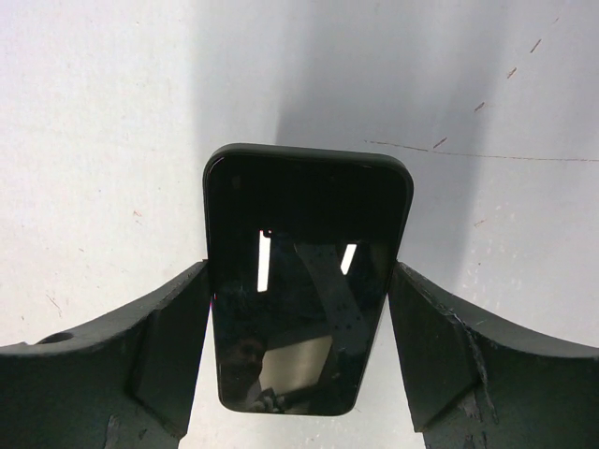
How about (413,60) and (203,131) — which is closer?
(413,60)

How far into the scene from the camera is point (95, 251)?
8.79 inches

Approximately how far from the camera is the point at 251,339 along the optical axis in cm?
15.6

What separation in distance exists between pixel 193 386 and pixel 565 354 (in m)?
0.109

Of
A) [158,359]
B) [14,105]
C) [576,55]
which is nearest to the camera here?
[158,359]

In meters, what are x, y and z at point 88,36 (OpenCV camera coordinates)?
(-0.110, -0.097, 0.184)

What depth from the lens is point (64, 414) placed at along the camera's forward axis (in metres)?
0.060

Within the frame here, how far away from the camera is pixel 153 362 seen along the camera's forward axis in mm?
90

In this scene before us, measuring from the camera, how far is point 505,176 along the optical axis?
143 mm

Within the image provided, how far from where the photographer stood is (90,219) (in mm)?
218

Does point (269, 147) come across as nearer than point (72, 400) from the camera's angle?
No

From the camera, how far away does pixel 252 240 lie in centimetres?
13.8

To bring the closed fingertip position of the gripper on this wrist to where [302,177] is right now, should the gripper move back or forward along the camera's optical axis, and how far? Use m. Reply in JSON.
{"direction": "back", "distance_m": 0.022}

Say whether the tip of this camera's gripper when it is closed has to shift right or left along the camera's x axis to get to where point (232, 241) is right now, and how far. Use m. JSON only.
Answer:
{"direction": "left", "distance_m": 0.026}

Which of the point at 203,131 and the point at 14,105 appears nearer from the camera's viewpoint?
the point at 203,131

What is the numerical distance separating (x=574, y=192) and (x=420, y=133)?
0.062 meters

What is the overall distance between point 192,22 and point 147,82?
0.124 feet

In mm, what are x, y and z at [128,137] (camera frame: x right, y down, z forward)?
(-93, -48, 193)

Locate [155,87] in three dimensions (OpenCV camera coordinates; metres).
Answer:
(-0.073, -0.069, 0.180)

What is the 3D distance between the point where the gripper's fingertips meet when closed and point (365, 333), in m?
0.039

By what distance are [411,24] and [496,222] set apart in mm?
85

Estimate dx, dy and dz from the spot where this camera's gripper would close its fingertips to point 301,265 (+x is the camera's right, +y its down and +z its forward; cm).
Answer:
(0.1, -0.2, -0.8)

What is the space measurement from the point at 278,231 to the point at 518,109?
101 mm

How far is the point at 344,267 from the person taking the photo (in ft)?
0.463

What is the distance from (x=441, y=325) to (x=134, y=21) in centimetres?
18.8

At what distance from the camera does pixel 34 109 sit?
0.682 feet

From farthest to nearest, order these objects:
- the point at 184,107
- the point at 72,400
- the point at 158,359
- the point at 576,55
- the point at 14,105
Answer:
the point at 14,105 → the point at 184,107 → the point at 576,55 → the point at 158,359 → the point at 72,400
